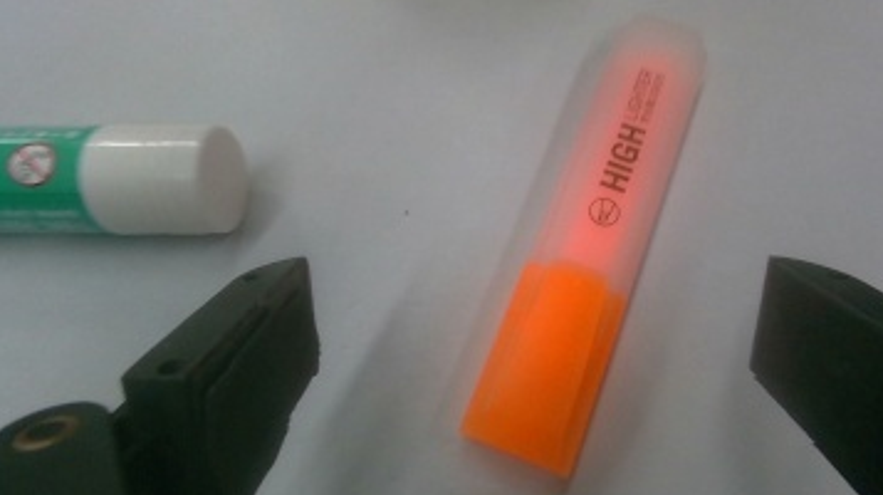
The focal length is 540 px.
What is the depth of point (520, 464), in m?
0.113
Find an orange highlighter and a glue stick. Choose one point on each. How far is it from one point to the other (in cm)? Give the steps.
Orange highlighter: at (533, 404), depth ≈ 10.4 cm
Glue stick: at (124, 181), depth ≈ 11.5 cm
Offset in the image plane ≈ 9.8 cm
Depth offset = 11.5 - 10.4 = 1.1 cm
Total distance = √(offset in the image plane² + depth offset²) = √(9.8² + 1.1²) = 9.9 cm
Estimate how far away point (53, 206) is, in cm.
11.6
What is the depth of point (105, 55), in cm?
15.6
